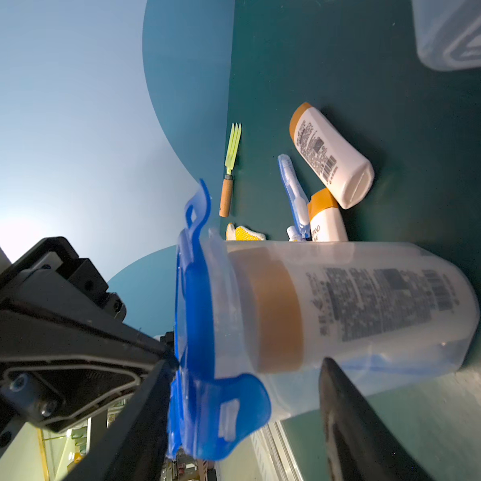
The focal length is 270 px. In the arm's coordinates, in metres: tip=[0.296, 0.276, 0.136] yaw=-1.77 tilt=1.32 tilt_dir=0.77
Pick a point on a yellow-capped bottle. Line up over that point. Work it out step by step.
Yellow-capped bottle: at (353, 304)
Spot straight below the gripper: (240, 378)
Gap right in the picture ~ -0.003 m
Gap up in the picture ~ 0.022 m
Picture right, in the arm's axes = (cos(yaw), sin(yaw)) = (cos(-1.77), sin(-1.77)) = (-0.198, -0.980)
Picture up, in the arm's axes = (-sin(yaw), cos(yaw)) = (0.980, -0.198)
Move = gap right * picture right + gap up * picture up = -0.003 * (-0.198, -0.980) + 0.022 * (0.980, -0.198) = (0.022, -0.001) m
Target = tip + move = (0.296, 0.276) + (0.022, -0.001) = (0.318, 0.275) m
Distance to move = sqrt(0.022**2 + (-0.001)**2) = 0.022 m
Lined up before the move (within 0.02 m)? 0.022 >= 0.02, so no
